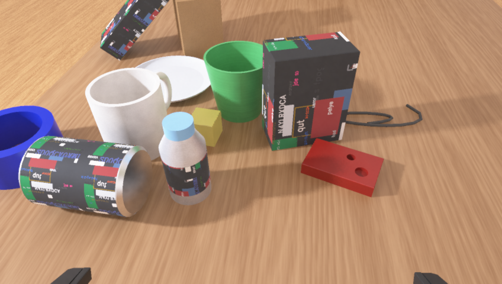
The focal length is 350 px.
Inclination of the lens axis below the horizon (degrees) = 41
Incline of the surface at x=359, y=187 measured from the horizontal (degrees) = 90
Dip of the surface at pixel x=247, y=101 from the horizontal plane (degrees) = 81
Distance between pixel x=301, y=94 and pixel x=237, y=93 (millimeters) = 92
